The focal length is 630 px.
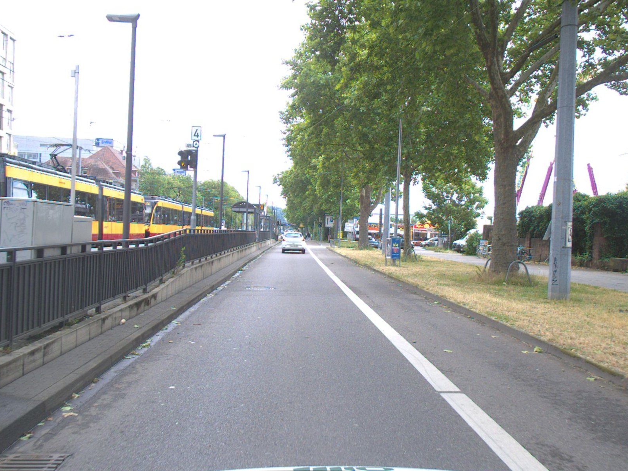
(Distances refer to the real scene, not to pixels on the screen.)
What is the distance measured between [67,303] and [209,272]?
12.4 metres

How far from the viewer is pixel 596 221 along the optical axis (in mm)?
31971

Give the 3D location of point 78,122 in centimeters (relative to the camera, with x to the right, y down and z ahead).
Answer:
(-289, -132, 774)

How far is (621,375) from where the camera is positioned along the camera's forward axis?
267 inches

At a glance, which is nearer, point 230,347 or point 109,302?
point 230,347

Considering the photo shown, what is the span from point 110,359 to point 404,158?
99.2 feet

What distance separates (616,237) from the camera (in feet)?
104

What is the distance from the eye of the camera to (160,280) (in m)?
12.8

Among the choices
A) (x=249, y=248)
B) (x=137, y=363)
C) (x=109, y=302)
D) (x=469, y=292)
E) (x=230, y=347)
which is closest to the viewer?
(x=137, y=363)

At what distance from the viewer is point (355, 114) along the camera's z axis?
34289 millimetres

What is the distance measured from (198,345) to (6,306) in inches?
130

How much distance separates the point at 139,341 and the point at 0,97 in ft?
260

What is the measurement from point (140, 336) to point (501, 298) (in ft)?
29.4

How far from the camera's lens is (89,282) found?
8.21 m

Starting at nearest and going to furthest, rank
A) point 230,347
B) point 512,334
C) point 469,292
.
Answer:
point 230,347, point 512,334, point 469,292

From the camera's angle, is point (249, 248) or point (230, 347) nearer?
point (230, 347)

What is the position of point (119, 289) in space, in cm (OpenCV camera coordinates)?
(-298, 79, 969)

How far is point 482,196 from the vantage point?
79496mm

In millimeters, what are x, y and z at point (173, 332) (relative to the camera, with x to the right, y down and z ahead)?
(-2158, 1421, 9742)

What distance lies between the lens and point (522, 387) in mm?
6460

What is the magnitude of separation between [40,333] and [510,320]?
24.1 feet

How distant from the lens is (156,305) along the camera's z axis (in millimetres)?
11788

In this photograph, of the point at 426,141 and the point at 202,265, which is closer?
the point at 202,265
